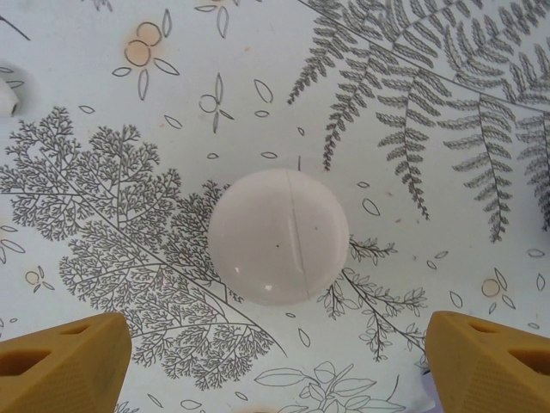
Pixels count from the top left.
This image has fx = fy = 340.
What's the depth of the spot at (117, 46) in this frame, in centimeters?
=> Approximately 12.4 cm.
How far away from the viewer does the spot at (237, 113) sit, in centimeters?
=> Approximately 12.7 cm.
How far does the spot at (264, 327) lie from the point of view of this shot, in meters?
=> It's about 0.138 m away.
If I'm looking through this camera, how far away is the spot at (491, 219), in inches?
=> It's roughly 5.1 in from the lens.
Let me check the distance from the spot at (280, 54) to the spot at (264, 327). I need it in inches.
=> They're about 4.2 in apart.
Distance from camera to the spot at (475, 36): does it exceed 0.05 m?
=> Yes
